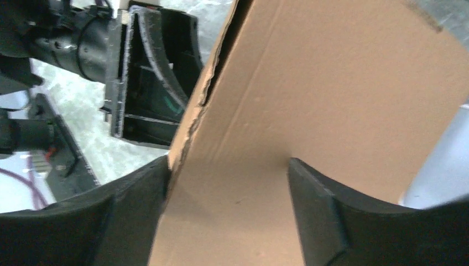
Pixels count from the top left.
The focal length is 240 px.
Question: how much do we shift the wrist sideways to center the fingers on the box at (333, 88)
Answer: 59 mm right

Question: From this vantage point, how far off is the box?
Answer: Around 136 mm

